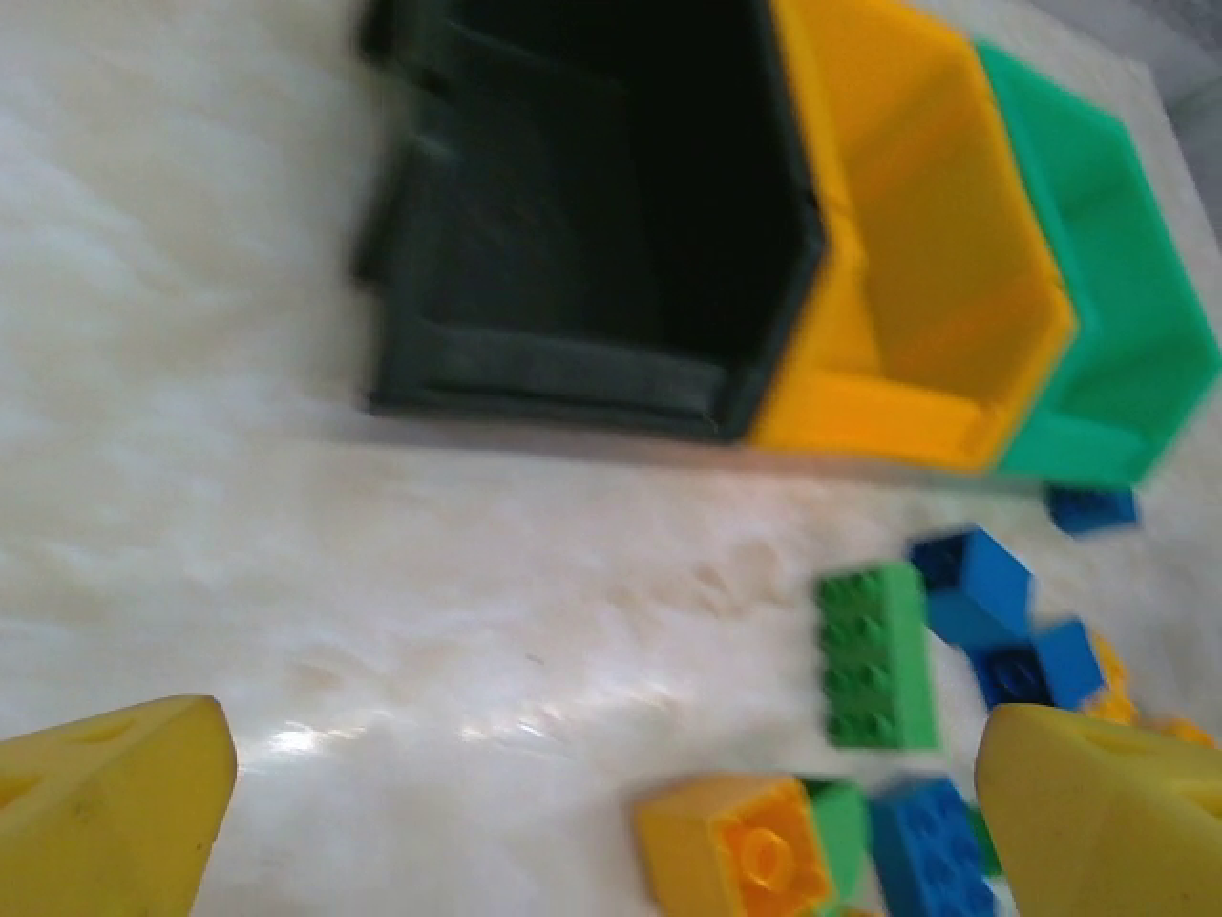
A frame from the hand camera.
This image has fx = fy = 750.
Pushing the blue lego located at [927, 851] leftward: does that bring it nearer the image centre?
yes
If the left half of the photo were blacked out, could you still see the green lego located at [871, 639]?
yes
